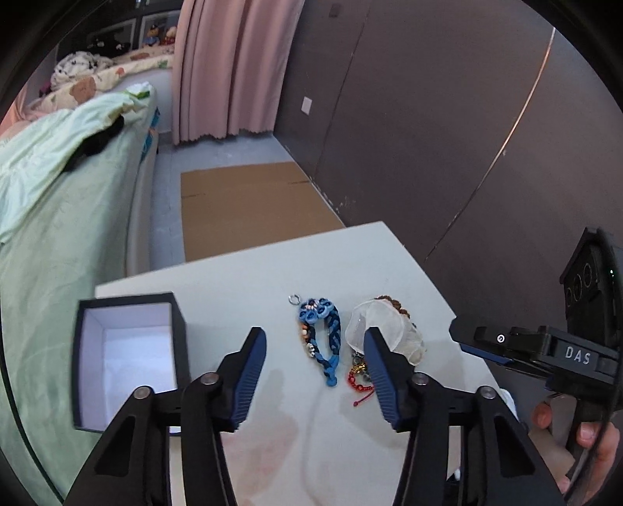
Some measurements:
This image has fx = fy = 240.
farther from camera: the spot at column 145, row 334 or the spot at column 273, row 294?
spot at column 273, row 294
Estimate the distance between the camera and the spot at column 224, row 209. Answer in mm.
972
Which is the closer of the two, the spot at column 417, row 167 or the spot at column 384, row 463?
spot at column 384, row 463
Please tell me the depth of the spot at column 278, row 353 as seen from the camera. Answer in mm.
227
What is the distance between the spot at column 224, row 209 and the spot at column 161, row 332, measured point to point in mm?
869
